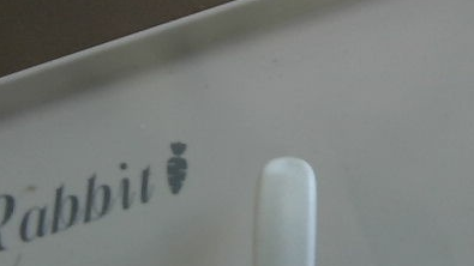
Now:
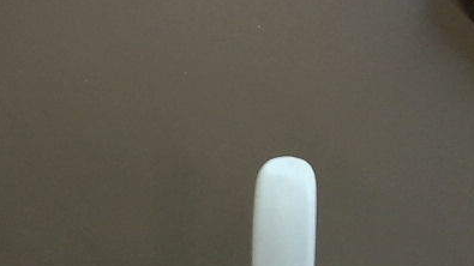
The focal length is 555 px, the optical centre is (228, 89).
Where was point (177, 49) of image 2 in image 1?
out of view
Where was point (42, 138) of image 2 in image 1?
out of view
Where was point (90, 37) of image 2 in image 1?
out of view
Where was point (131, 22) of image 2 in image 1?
out of view
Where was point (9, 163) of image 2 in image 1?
out of view
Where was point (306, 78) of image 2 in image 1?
out of view
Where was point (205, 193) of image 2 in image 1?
out of view
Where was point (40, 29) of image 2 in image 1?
out of view
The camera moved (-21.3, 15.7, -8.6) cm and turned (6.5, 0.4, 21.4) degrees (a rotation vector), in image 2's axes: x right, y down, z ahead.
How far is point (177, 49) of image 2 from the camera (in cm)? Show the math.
Match in image 1: out of view, so can't triangulate
Estimated depth: about 28.4 cm
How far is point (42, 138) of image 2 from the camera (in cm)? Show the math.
Match in image 1: out of view, so can't triangulate
Estimated depth: about 28.2 cm
